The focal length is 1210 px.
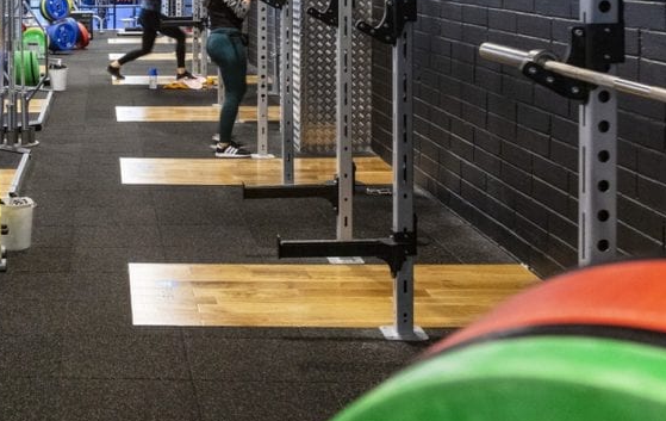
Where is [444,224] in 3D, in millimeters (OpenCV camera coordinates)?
(561, 69, 6274)

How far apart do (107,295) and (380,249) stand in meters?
1.21

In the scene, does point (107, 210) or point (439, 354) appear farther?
point (107, 210)

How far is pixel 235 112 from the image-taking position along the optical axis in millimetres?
8136

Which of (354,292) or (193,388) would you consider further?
(354,292)

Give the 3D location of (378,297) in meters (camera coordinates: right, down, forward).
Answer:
(0.18, 0.35, 4.99)

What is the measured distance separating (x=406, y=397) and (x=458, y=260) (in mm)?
4685

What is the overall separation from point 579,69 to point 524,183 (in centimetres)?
279

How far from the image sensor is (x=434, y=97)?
6.82m

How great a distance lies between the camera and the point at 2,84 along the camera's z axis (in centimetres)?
934

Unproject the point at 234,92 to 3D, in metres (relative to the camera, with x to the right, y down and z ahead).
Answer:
(-0.65, -0.78, 7.95)

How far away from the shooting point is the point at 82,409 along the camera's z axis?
3604 millimetres

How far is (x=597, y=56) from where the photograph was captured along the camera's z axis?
2704 millimetres

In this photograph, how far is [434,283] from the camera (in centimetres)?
516

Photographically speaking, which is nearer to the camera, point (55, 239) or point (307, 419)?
point (307, 419)

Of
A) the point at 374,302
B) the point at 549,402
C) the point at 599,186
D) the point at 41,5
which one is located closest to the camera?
the point at 549,402

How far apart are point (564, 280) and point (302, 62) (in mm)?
7183

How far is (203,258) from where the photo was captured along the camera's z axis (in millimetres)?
5541

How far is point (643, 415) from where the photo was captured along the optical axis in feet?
2.66

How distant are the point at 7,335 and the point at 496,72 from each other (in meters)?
2.65

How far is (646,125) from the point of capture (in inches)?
162

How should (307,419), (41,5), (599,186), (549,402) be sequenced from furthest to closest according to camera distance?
(41,5) → (307,419) → (599,186) → (549,402)

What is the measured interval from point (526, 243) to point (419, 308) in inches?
32.2
